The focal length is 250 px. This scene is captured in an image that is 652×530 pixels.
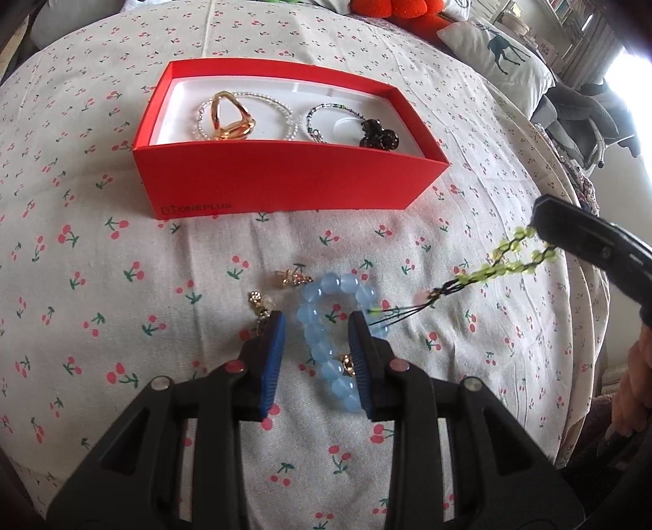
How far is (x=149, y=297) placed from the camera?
10.2 cm

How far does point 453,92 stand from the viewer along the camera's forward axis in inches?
13.50

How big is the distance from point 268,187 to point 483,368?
0.181m

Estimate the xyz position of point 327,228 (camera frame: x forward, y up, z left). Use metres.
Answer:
(0.154, 0.017, -0.008)

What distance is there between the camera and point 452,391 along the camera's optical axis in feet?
0.207

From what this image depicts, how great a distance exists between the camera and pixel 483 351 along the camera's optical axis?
14.1cm

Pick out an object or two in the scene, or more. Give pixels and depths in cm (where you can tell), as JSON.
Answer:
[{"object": "pale blue bead bracelet", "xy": [326, 326]}, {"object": "gold ring", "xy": [230, 116]}, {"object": "red box", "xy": [285, 179], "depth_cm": 12.2}, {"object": "green bead bracelet", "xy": [505, 265]}]

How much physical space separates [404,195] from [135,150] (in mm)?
160

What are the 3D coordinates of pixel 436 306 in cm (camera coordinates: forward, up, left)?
(15.3, -3.4, -8.2)

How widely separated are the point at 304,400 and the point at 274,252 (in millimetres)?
80

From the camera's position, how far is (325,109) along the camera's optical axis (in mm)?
151

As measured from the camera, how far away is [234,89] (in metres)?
0.132

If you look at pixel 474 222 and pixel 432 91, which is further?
pixel 432 91

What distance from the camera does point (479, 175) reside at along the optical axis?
9.62 inches

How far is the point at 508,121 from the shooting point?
0.364m

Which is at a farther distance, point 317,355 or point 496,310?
point 496,310

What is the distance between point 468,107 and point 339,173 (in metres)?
0.433

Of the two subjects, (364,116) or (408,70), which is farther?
(408,70)
